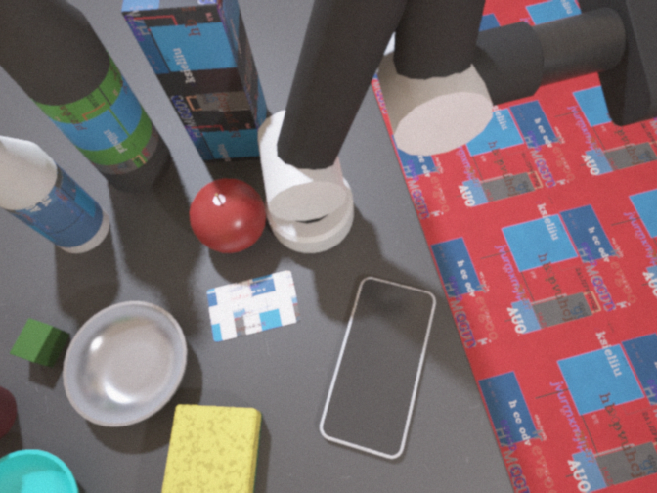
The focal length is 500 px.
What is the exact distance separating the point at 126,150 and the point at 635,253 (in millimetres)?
1357

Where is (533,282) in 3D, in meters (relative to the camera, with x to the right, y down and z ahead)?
(0.552, 0.097, 1.353)

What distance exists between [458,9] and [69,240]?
0.423 metres

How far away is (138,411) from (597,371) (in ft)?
3.850

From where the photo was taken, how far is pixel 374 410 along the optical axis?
448mm

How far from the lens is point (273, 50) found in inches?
24.68

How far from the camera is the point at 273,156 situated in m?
0.419

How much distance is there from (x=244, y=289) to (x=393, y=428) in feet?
0.640

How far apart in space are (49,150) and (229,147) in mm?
223

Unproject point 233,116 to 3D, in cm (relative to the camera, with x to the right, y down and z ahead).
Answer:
(-9.3, -12.6, 49.4)

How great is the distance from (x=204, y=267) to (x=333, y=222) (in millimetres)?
143

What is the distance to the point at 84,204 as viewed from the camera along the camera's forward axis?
499 millimetres

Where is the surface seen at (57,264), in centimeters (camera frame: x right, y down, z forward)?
(-28.4, 1.9, 53.3)

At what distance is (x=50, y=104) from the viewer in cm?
42.1

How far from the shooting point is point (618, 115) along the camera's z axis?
0.367 m

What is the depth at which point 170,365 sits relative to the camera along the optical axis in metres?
0.479

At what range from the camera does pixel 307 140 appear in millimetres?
373

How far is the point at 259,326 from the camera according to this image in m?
0.492
